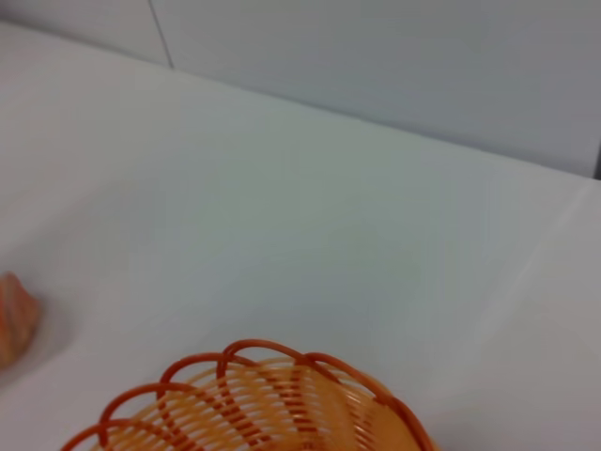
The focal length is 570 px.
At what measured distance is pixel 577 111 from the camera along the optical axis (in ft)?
1.283

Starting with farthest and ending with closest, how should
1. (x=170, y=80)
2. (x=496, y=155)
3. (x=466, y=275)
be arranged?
(x=170, y=80)
(x=496, y=155)
(x=466, y=275)

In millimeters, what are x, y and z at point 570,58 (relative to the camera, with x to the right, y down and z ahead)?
(171, -109, 373)

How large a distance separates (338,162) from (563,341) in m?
0.226

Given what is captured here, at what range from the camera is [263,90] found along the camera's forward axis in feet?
1.902

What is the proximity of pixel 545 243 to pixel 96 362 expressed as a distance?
0.302 meters

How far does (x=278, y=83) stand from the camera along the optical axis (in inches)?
21.95

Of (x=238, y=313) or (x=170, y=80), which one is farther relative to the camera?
(x=170, y=80)

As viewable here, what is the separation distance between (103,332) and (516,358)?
0.264 m

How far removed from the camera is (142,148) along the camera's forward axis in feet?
1.796

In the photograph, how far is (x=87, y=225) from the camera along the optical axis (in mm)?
476

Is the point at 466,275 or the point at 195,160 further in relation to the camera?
the point at 195,160

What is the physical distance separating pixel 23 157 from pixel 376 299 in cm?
41.0

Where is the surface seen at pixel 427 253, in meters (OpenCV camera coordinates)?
(0.082, 0.018, 0.384)

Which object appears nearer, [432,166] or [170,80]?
[432,166]

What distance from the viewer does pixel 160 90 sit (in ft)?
2.065

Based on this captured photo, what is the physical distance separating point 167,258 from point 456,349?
0.220 metres

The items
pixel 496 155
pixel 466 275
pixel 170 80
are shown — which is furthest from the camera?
pixel 170 80

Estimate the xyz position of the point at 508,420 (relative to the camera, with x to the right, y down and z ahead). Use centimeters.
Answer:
(10.3, 9.9, 29.5)

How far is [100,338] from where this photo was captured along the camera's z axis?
1.266 feet

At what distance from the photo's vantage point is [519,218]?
15.45 inches

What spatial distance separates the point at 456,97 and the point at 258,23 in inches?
7.85

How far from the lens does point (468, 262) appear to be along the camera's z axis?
373 millimetres
